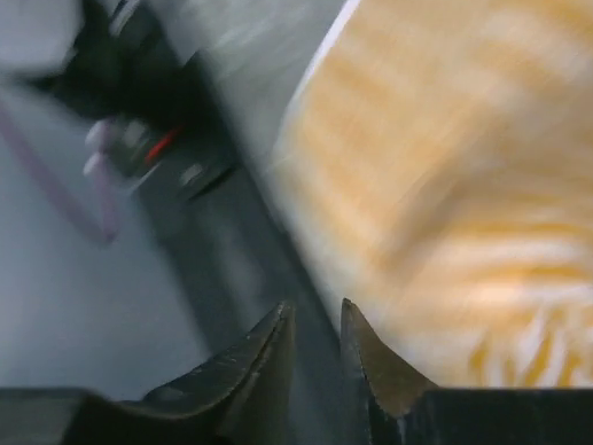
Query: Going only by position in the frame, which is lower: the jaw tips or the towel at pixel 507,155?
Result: the jaw tips
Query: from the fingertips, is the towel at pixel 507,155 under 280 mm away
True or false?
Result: true
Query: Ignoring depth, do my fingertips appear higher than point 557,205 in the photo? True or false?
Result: false
